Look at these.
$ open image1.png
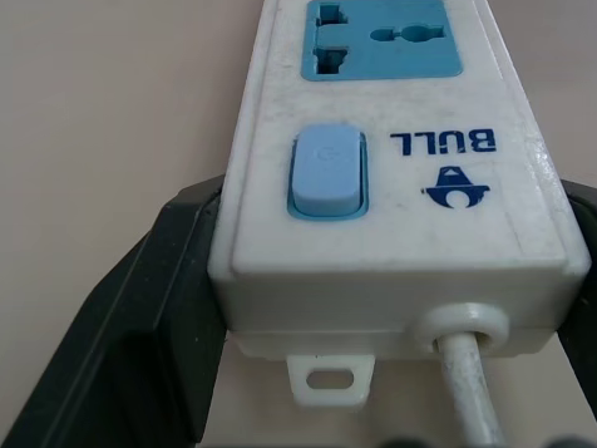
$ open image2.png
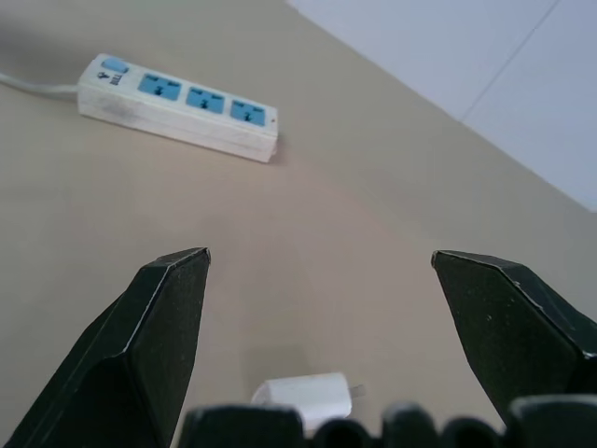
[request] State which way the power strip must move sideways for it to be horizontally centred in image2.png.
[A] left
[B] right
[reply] B
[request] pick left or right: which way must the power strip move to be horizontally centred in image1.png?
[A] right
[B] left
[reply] B
